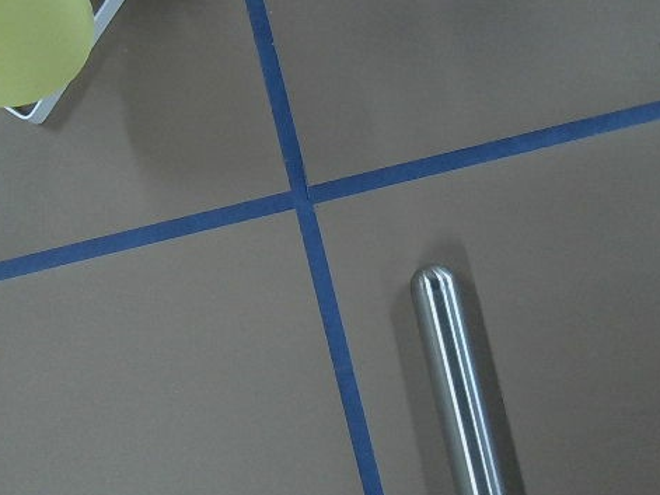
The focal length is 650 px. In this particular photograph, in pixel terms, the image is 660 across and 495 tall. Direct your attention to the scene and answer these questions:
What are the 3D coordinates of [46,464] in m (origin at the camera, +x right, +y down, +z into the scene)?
(-0.150, 0.115, 0.344)

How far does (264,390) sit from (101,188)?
0.14 meters

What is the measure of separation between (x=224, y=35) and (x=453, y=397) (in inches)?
8.81

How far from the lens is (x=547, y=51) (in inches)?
13.67

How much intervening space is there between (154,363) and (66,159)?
0.391 feet

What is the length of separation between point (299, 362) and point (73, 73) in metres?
0.18

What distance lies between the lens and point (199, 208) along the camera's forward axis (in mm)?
346

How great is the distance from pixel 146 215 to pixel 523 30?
22.4cm

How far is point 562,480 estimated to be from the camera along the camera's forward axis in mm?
344

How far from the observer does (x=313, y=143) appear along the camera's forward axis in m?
0.35

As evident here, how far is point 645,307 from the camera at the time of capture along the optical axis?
0.34 metres

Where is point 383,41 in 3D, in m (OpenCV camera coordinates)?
(0.028, -0.110, 0.347)

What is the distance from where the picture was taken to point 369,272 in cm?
34.6

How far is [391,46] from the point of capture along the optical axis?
0.35m

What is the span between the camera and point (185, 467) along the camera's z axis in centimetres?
34.4

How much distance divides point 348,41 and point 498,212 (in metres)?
0.12

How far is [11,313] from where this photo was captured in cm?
34.5

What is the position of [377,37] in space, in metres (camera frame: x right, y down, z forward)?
(0.025, -0.112, 0.347)
